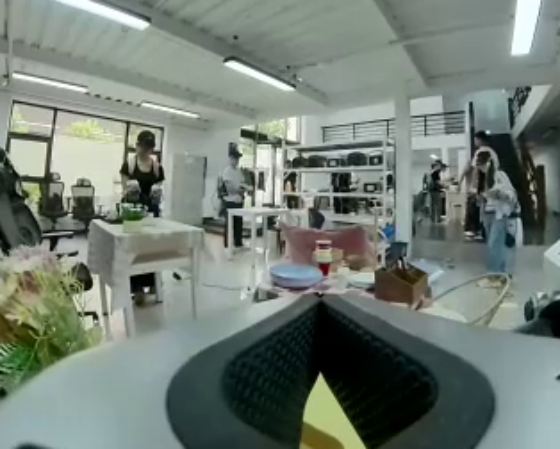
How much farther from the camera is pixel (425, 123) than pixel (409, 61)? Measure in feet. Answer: 4.9ft
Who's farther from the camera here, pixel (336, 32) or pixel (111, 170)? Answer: Pixel (111, 170)
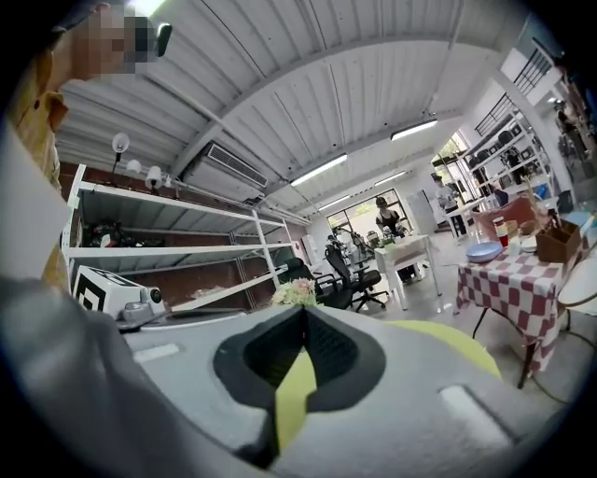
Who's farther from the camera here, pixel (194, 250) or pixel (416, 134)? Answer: Pixel (416, 134)
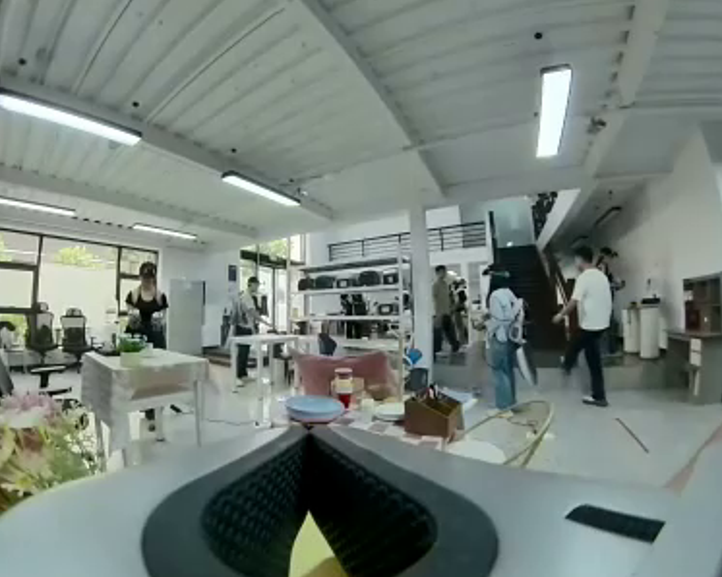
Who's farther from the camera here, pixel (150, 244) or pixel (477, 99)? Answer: Pixel (150, 244)
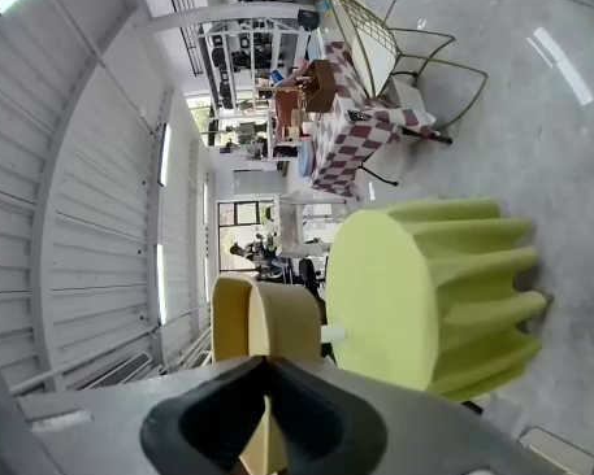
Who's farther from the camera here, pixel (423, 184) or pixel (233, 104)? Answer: Pixel (233, 104)
